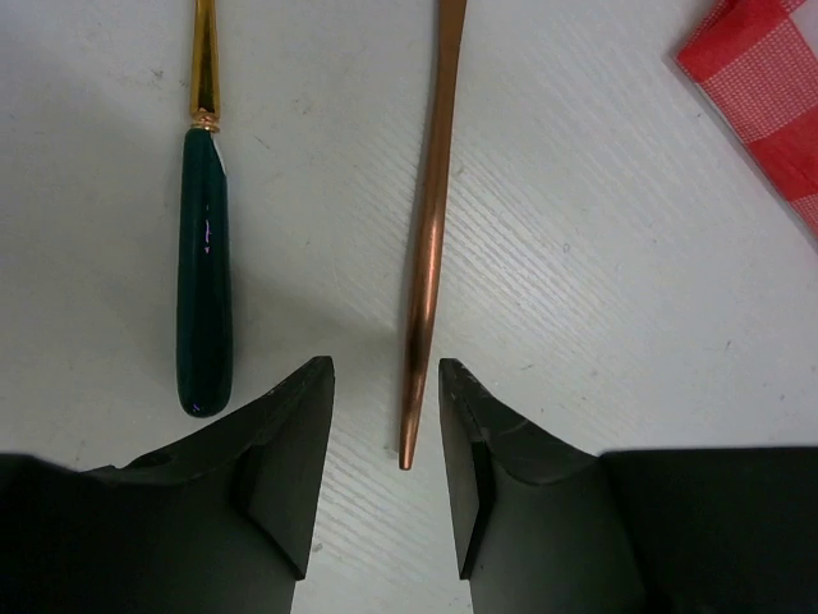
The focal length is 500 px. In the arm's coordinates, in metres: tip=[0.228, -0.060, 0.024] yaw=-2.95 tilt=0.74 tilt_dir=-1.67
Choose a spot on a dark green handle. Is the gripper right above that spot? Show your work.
Dark green handle: at (202, 299)
Where the gripper would land: (378, 351)
Offset right in the picture ≈ -0.053 m
Offset up in the picture ≈ 0.021 m
Picture right, in the arm's axes = (cos(yaw), sin(yaw)) = (cos(-2.95), sin(-2.95)) = (-0.982, -0.190)
Picture up, in the arm's axes = (-sin(yaw), cos(yaw)) = (0.190, -0.982)
Move = offset right × picture right + offset up × picture up = -0.053 × (-0.982, -0.190) + 0.021 × (0.190, -0.982) = (0.056, -0.011) m
Target = tip + move = (0.228, -0.060) + (0.056, -0.011) = (0.284, -0.071) m
Distance to move = √(0.056² + (-0.011)²) = 0.057 m
Lined up (within 0.02 m)? 0.057 ≥ 0.02, so no
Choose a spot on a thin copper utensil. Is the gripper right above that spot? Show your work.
Thin copper utensil: at (432, 197)
Where the gripper would land: (378, 351)
Offset right in the picture ≈ 0.017 m
Offset up in the picture ≈ 0.051 m
Picture right, in the arm's axes = (cos(yaw), sin(yaw)) = (cos(-2.95), sin(-2.95)) = (-0.982, -0.190)
Picture up, in the arm's axes = (-sin(yaw), cos(yaw)) = (0.190, -0.982)
Move = offset right × picture right + offset up × picture up = 0.017 × (-0.982, -0.190) + 0.051 × (0.190, -0.982) = (-0.007, -0.053) m
Target = tip + move = (0.228, -0.060) + (-0.007, -0.053) = (0.221, -0.113) m
Distance to move = √((-0.007)² + (-0.053)²) = 0.053 m
Lined up (within 0.02 m)? 0.053 ≥ 0.02, so no
